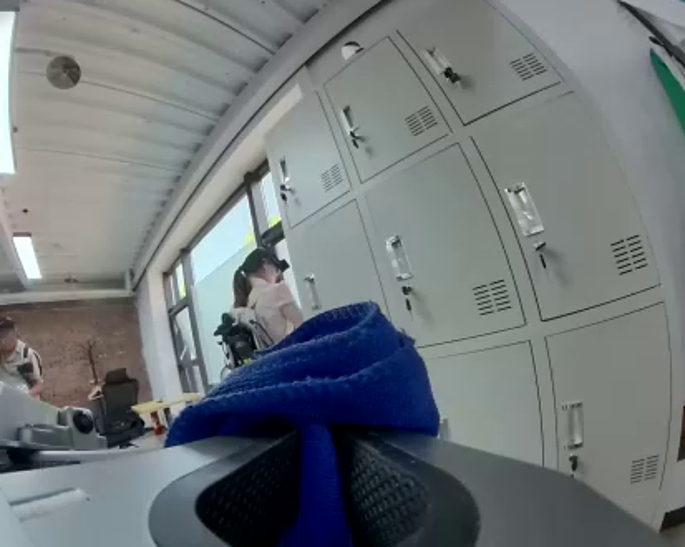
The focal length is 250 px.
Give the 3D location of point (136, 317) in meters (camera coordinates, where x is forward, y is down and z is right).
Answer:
(3.705, 0.766, -3.765)

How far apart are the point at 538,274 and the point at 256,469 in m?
0.55

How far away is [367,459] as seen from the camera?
0.241 feet

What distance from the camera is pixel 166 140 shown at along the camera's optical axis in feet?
5.76

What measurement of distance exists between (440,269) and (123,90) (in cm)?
223.9

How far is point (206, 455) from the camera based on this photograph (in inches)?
2.32

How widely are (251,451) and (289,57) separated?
1959 millimetres

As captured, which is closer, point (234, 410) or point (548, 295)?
point (234, 410)

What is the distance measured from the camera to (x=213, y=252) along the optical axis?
8.859ft

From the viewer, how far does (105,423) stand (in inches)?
71.07

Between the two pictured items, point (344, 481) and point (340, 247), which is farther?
point (340, 247)

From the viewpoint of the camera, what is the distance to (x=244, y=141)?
71.10 inches

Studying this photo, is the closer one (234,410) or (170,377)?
(234,410)

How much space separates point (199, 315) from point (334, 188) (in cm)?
285.8

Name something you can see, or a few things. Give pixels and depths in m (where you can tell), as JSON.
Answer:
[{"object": "lockers", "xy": [485, 214], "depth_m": 0.493}, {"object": "cloth", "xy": [319, 370]}]

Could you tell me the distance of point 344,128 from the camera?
707mm

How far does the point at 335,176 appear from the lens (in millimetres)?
720

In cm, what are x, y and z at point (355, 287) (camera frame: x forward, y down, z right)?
(67.1, 3.8, 3.6)
